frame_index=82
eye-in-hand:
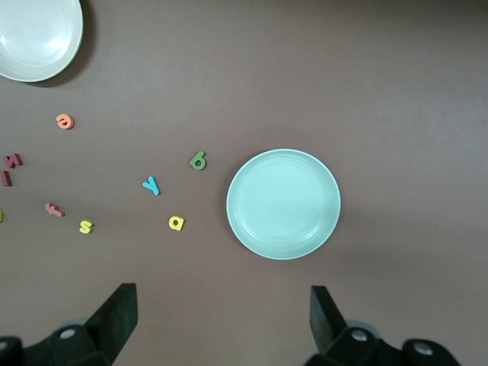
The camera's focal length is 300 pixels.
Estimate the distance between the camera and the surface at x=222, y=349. About 597 mm
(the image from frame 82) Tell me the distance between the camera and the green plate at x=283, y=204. About 538 mm
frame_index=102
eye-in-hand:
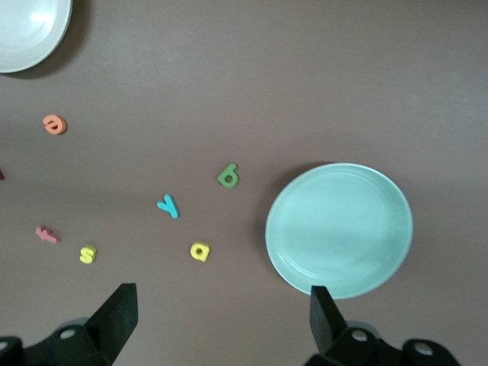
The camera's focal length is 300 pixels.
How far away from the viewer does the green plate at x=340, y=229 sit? About 424 mm
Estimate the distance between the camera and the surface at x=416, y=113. About 386 mm
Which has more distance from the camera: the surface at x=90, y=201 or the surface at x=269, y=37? The surface at x=90, y=201
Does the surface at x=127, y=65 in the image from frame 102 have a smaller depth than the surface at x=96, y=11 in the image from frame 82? Yes
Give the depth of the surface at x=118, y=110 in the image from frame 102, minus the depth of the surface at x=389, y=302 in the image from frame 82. -167 mm
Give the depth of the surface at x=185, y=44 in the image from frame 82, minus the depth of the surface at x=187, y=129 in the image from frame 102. 100 mm
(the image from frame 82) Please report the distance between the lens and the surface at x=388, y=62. About 496 mm
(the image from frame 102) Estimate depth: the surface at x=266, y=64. About 379 mm
